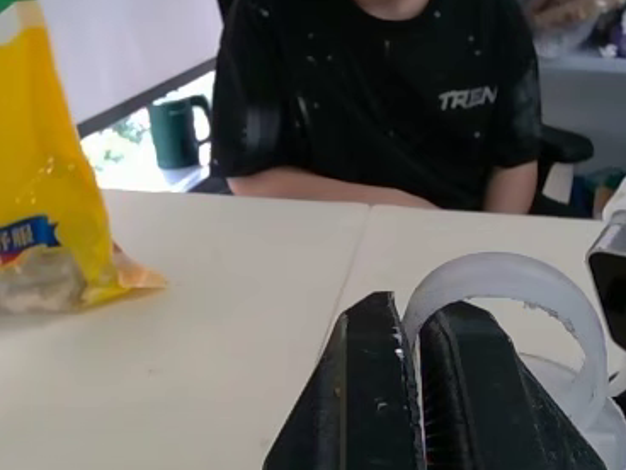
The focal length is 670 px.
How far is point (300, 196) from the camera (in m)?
0.91
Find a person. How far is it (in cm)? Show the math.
Location: (375, 55)
Opposite edges: (223, 28), (531, 34)
Size in pixels = sqrt((531 - 223)^2 + (34 - 28)^2) = 308 px
Real size: about 41.7 cm
Depth = focal length * real size / size in pixels = 670 * 41.7 / 308 = 90.7 cm
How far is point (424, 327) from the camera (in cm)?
8.8
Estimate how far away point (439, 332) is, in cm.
8.3
